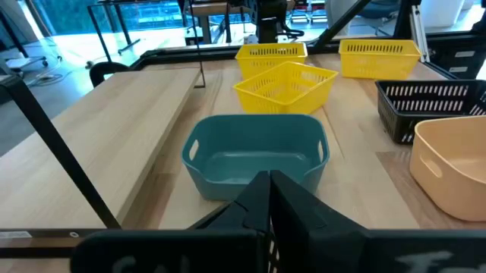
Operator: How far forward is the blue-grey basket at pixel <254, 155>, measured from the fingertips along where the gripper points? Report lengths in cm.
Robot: 21.8
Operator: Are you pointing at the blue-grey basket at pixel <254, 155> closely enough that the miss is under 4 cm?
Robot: no
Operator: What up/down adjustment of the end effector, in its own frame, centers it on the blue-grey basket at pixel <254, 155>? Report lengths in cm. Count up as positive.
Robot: -8.4
